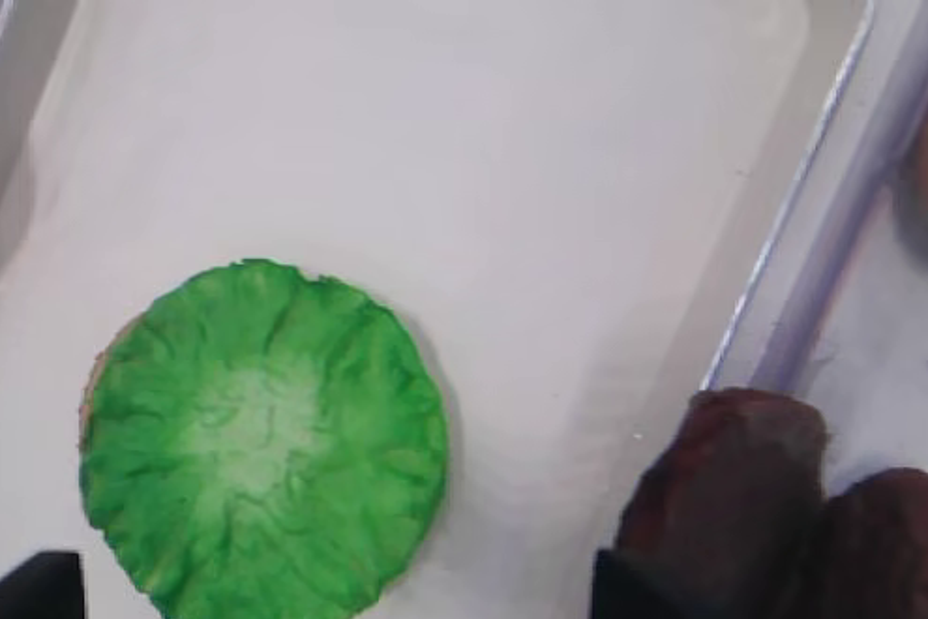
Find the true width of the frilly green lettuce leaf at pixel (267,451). 11.9 cm
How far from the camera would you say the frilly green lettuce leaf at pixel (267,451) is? 29.3 cm
